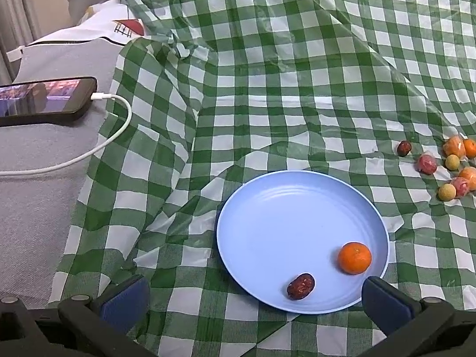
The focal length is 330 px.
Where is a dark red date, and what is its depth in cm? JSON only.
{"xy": [300, 287], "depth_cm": 31.6}
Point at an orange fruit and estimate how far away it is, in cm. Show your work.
Pixel: (354, 255)
Endpoints: (354, 242), (354, 274)
Size in the image = 274 - 242 = 32 px
Real size ≈ 3.5 cm
Distance = focal length × real size / size in the image = 330 × 3.5 / 32 = 36.1 cm
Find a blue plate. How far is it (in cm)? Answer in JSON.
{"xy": [285, 224], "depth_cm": 39.0}
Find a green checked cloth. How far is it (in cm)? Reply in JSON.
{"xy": [310, 38], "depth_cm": 55.8}
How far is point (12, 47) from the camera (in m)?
0.60
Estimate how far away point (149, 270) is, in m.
0.34
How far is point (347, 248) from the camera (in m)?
0.35
